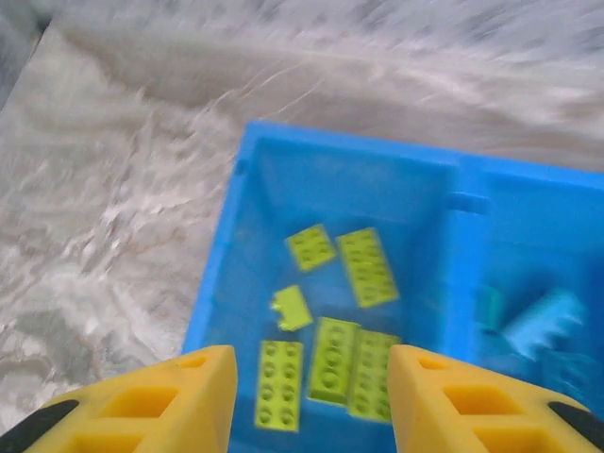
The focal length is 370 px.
Q: I need to center on the blue bin near [466, 224]. Shift left or right?
A: right
Q: What's the lateral misalignment of the yellow-green lego near [279, 381] relative to the jaws (inches)?
A: left by 0.9 in
Q: How far is the green brick near [334, 342] from me, looking through this camera (inches)?
A: approx. 11.7 in
Q: left or right of the gripper, the green brick near [334, 342]?
A: right
Q: Where along the depth axis is the blue bin near [466, 224], counting from the camera (inches)?
A: approx. 8.9 in
Q: How far past the fingertips, in the pointing direction, is the yellow-green lego near [279, 381] (inches)?
A: approx. 5.3 in
